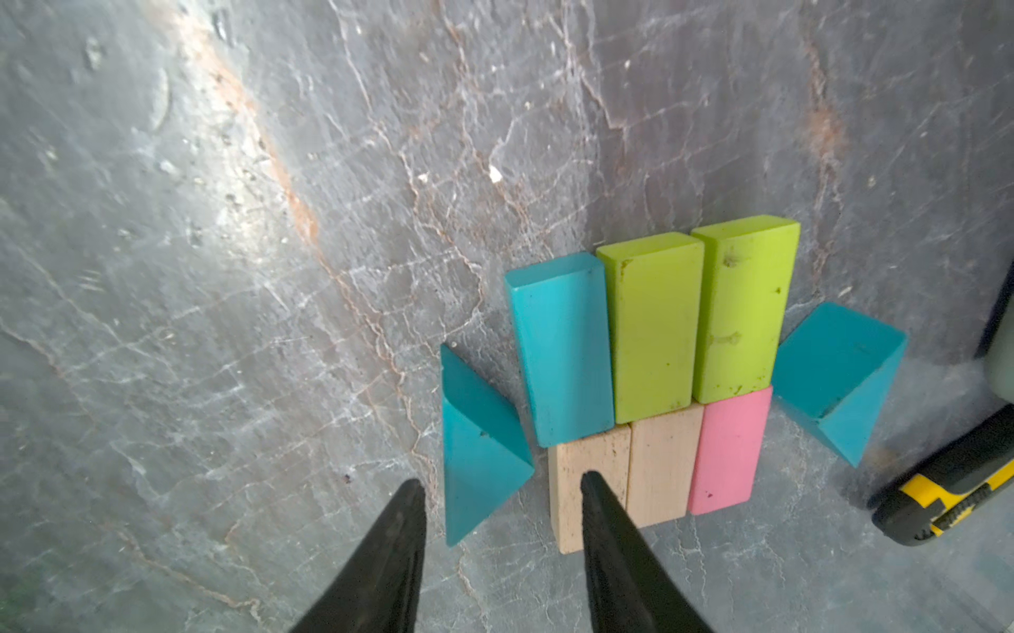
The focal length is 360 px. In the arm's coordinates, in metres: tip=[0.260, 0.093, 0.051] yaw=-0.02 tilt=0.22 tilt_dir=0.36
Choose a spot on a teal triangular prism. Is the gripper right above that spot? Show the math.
Teal triangular prism: pixel (477, 438)
Going straight down, the gripper lands at: (492, 469)
Error right in the picture ≈ -0.004 m
Error up in the picture ≈ 0.012 m
Picture right, in the arm's axes = (cos(yaw), sin(yaw)) = (cos(-0.02), sin(-0.02)) = (1.000, -0.020)
Picture up, in the arm's axes = (-sin(yaw), cos(yaw)) = (0.020, 1.000)
Move = error right · picture right + error up · picture up = -0.004 · (1.000, -0.020) + 0.012 · (0.020, 1.000) = (-0.004, 0.012) m
Goal = tip + move = (0.260, 0.093) + (-0.004, 0.012) = (0.256, 0.105) m
Length of the move = √((-0.004)² + 0.012²) = 0.013 m
Lined up (within 0.02 m)? 0.013 < 0.02, so yes
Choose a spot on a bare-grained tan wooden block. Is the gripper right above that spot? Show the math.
Bare-grained tan wooden block: pixel (663, 466)
Going straight down, the gripper lands at: (492, 469)
Error right in the picture ≈ 0.074 m
Error up in the picture ≈ -0.027 m
Picture right, in the arm's axes = (cos(yaw), sin(yaw)) = (cos(-0.02), sin(-0.02)) = (1.000, -0.020)
Picture up, in the arm's axes = (-sin(yaw), cos(yaw)) = (0.020, 1.000)
Move = error right · picture right + error up · picture up = 0.074 · (1.000, -0.020) + (-0.027) · (0.020, 1.000) = (0.073, -0.028) m
Goal = tip + move = (0.260, 0.093) + (0.073, -0.028) = (0.333, 0.065) m
Length of the move = √(0.073² + (-0.028)²) = 0.078 m
Lined up (within 0.02 m)? 0.078 ≥ 0.02, so no
